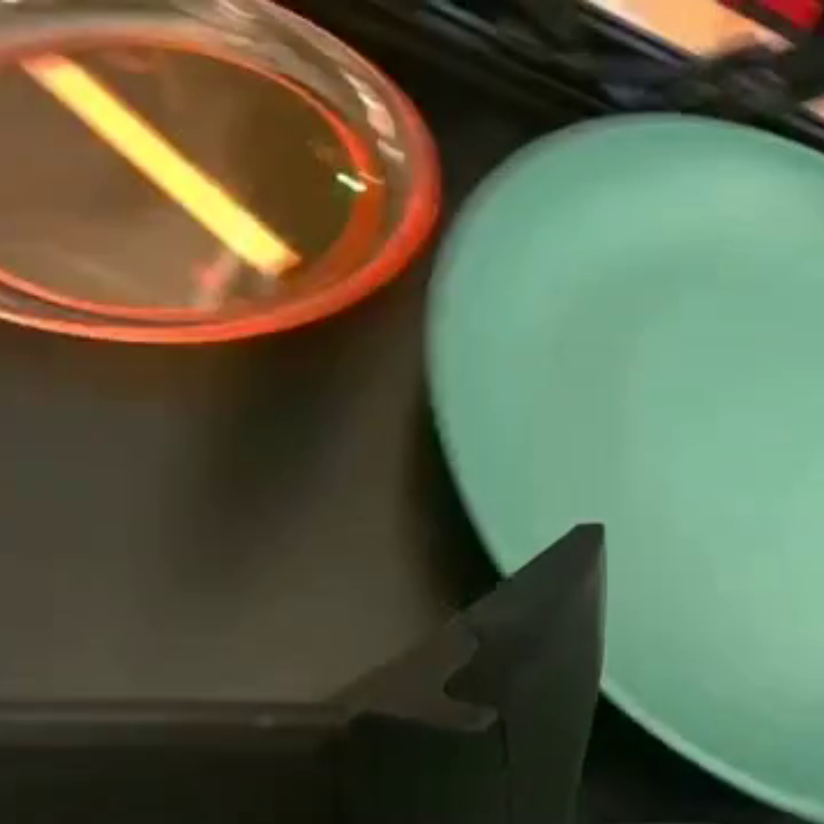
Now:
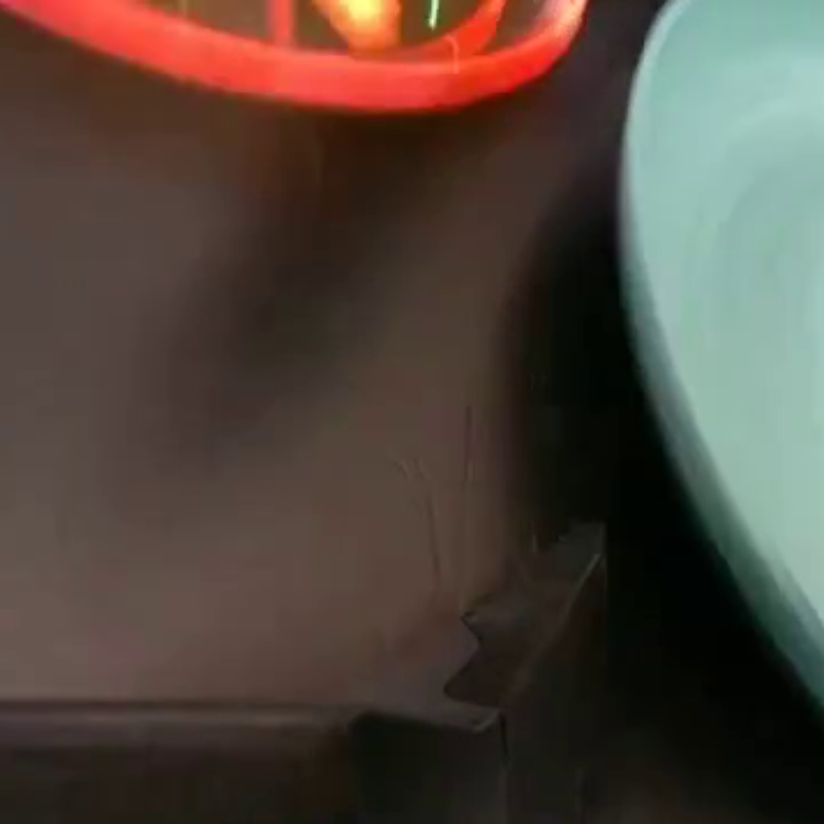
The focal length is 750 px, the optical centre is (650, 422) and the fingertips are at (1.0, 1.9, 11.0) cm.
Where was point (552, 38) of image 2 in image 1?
[403, 237]
